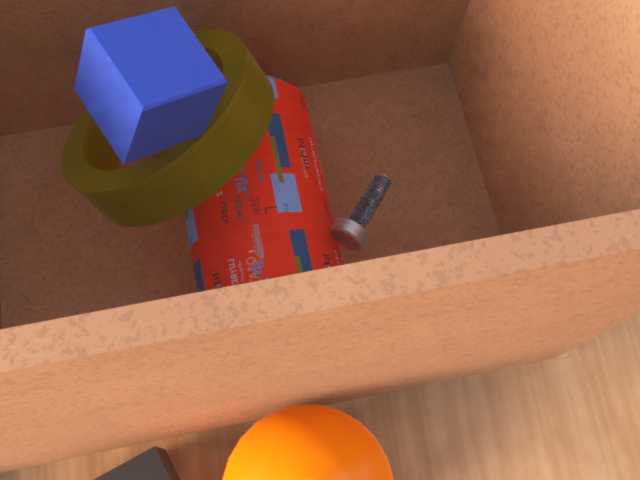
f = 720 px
the bolt @ (360, 216) camera range:
0.349 m
the cube @ (148, 83) vs the spot at pixel (174, 199) farther:
the spot at pixel (174, 199)
nearer the camera, the spot at pixel (345, 224) or the spot at pixel (474, 330):
the spot at pixel (474, 330)
estimated depth of the spot at pixel (524, 79):
0.343 m
range to the spot at pixel (440, 413):
0.384 m
the spot at pixel (333, 183) distance from viewpoint:
0.423 m
the spot at pixel (295, 57) depth:
0.412 m
